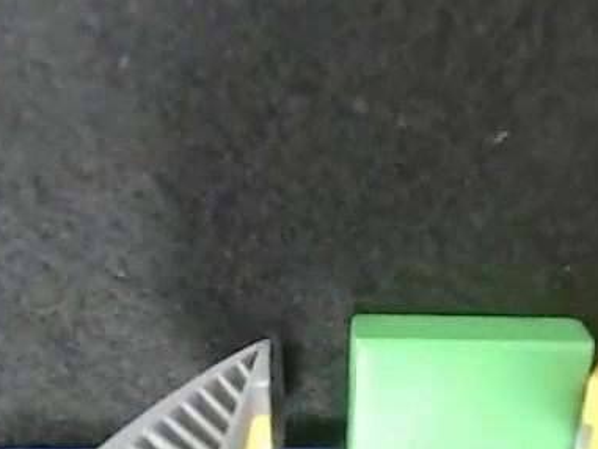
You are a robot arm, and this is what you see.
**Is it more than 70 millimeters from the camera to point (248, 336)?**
Yes

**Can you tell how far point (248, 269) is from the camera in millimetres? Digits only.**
109

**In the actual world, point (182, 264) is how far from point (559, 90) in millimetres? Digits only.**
60

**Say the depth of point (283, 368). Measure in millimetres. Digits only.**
120

